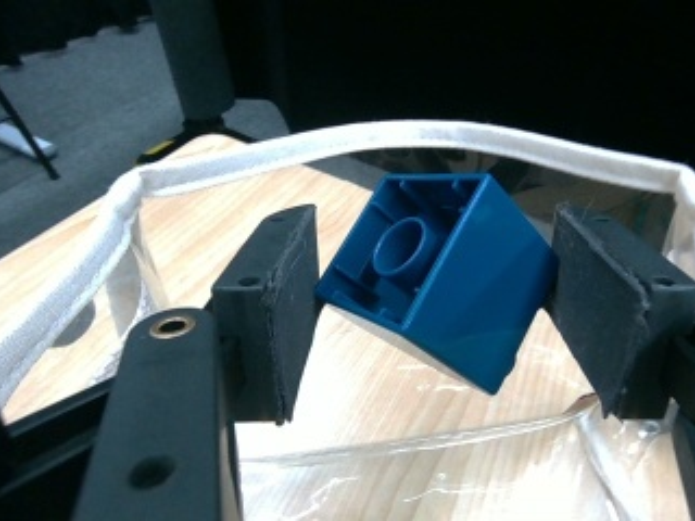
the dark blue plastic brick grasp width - 4.8 cm
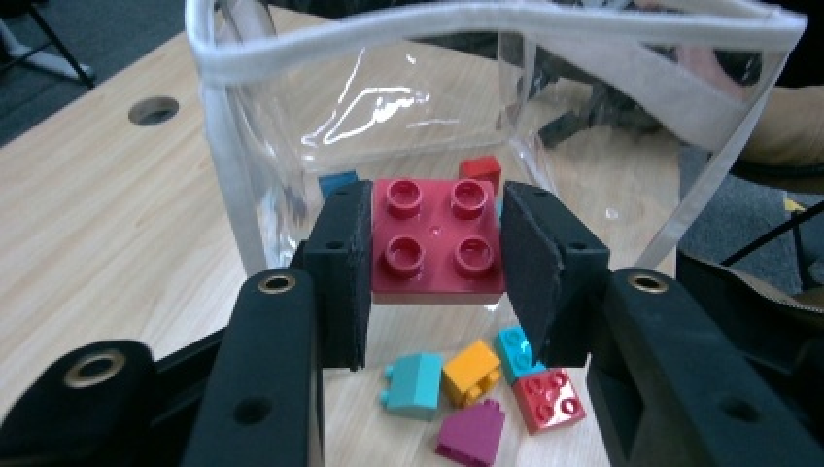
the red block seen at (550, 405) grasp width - 3.4 cm
